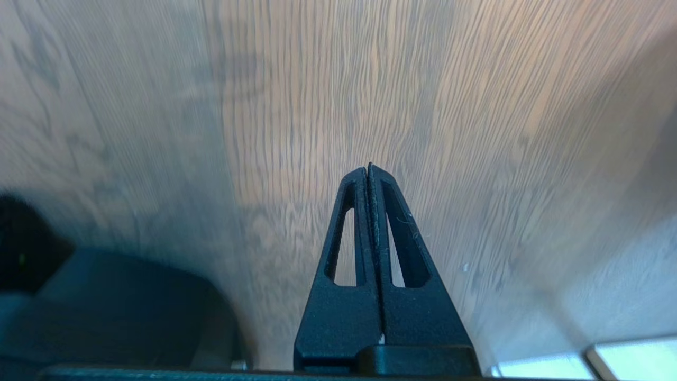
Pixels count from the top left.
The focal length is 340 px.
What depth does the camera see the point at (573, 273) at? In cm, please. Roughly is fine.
About 72cm
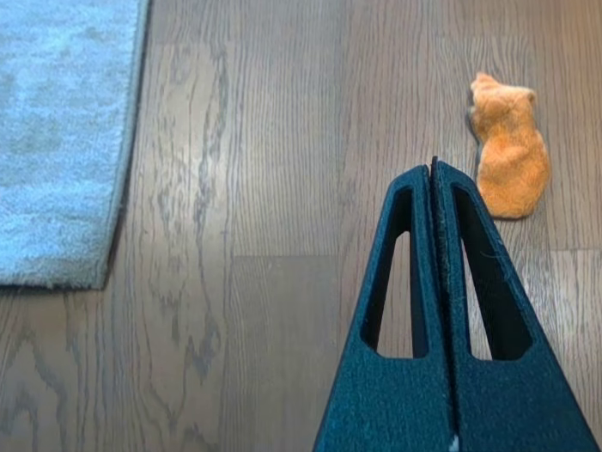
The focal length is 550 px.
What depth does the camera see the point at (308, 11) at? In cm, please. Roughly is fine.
About 76cm
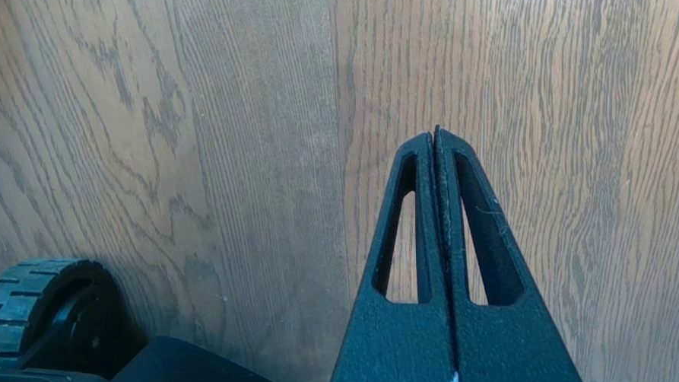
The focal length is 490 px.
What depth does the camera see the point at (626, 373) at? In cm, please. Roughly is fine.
About 51cm
